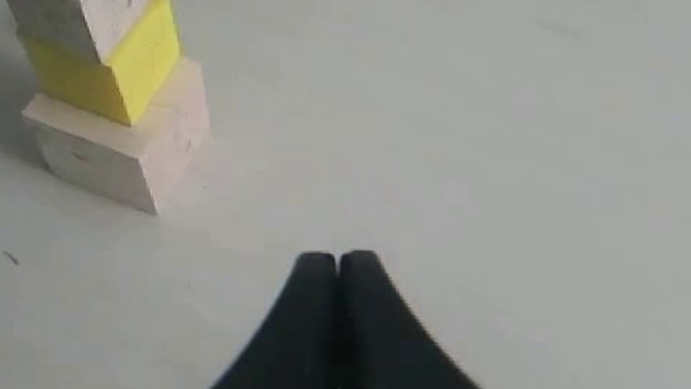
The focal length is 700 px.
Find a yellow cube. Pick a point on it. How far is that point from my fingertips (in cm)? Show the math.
Where the fingertips would meet: pixel (338, 307), depth ≈ 12.0 cm
Yellow cube: pixel (115, 88), depth ≈ 38.9 cm
Ahead = object depth - fingertip depth = 38.9 - 12.0 = 26.9 cm
Right of the fingertips ≈ -12.0 cm
Down from the fingertips ≈ -4.7 cm
Total distance = √(ahead² + right² + down²) = √(26.9² + (-12.0)² + (-4.7)²) = 29.8 cm
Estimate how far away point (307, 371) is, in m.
0.079
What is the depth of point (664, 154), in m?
0.522
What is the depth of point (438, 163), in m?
0.510
